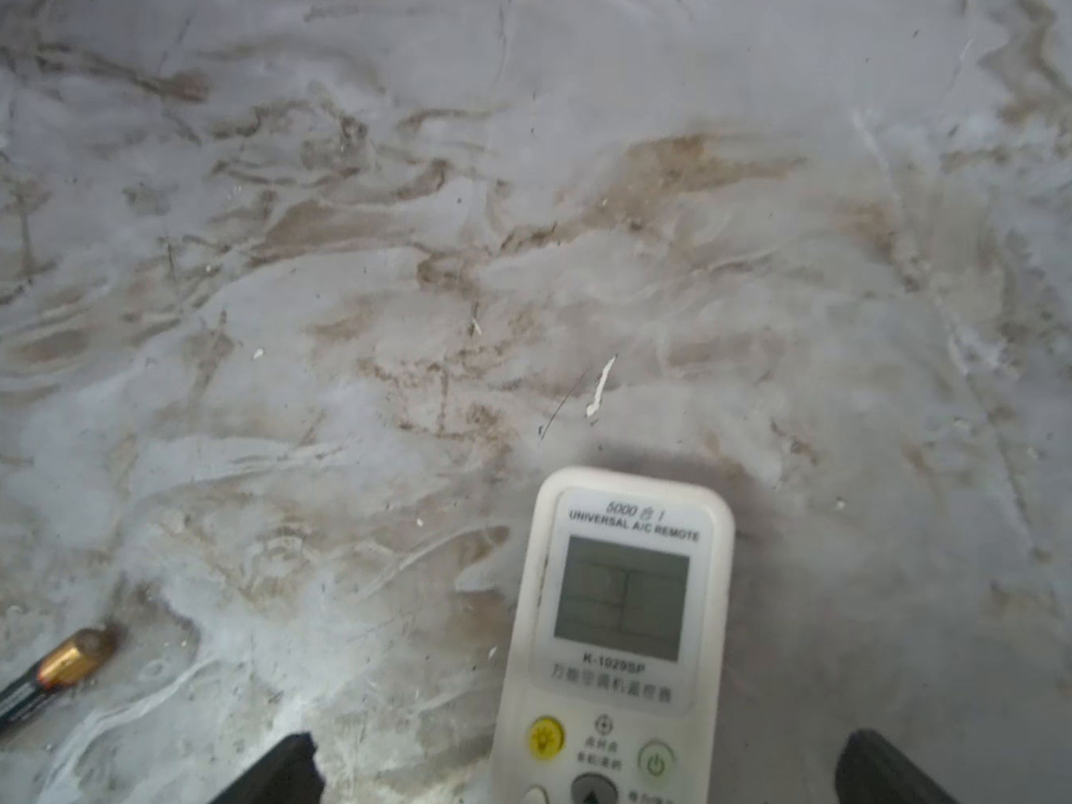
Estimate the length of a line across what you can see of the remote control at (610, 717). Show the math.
True span ≈ 4.9 cm
Edge pixels: (501, 699), (713, 734)
Span in the image = √((713 − 501)² + (734 − 699)²) = 215 px
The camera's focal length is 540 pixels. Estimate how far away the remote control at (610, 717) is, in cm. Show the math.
Depth = focal length × true span ÷ span in the image = 540 × 4.9 ÷ 215 = 12.3 cm
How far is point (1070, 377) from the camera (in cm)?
15.0
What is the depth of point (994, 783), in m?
0.132
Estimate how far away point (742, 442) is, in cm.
15.4
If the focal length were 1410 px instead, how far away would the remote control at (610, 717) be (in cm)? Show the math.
Depth = focal length × true span ÷ span in the image = 1410 × 4.9 ÷ 215 = 32.1 cm
